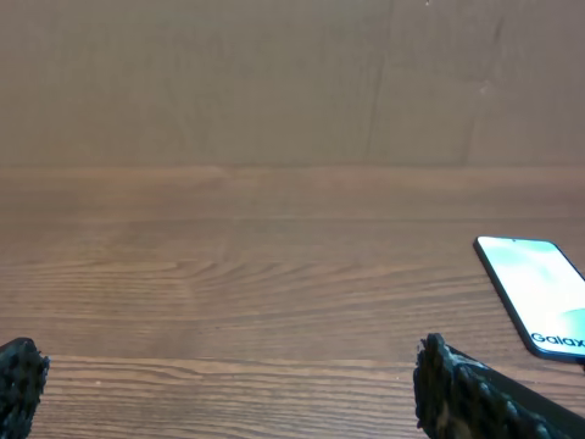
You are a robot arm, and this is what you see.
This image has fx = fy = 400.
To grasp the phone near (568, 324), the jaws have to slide right.
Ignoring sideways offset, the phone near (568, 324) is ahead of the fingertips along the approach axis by 6.8in.
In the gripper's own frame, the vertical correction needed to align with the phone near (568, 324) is 5.5in down.
